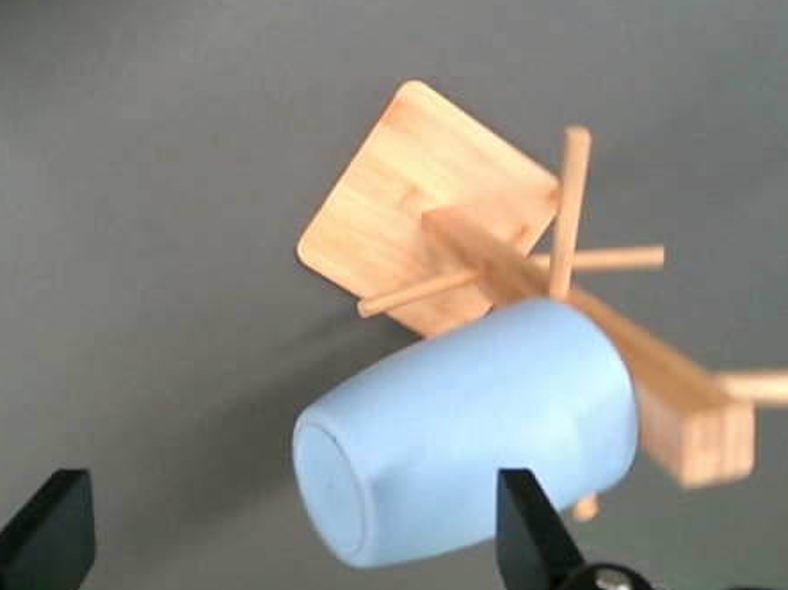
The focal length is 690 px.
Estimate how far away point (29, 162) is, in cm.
48.7
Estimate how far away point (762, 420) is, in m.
0.602
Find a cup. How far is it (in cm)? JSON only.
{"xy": [468, 432], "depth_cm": 21.3}
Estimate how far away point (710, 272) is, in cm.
56.1
